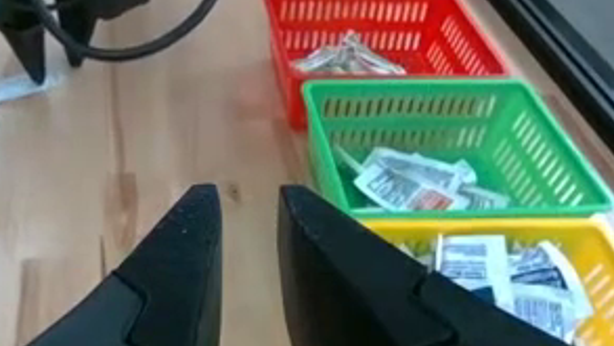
When point (15, 193) and point (531, 11) are compared by camera distance, the farther is point (531, 11).
In the comparison between point (390, 95) and point (579, 240), the closer to the camera is point (579, 240).
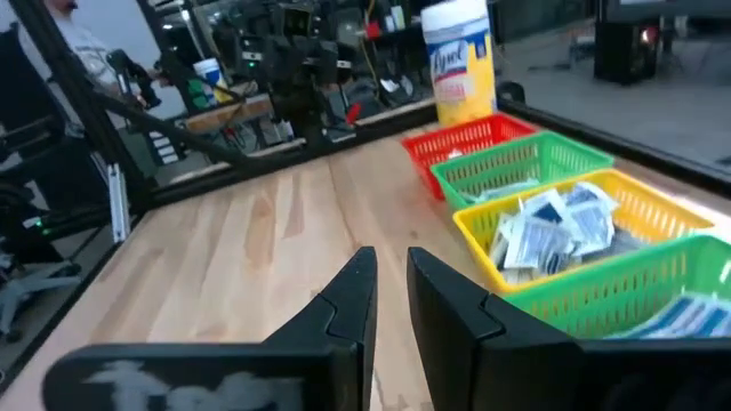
When point (549, 104) and point (504, 341) are compared by camera distance, the farther is point (549, 104).
In the comparison between point (417, 34) and point (679, 163), the closer to the camera is point (679, 163).
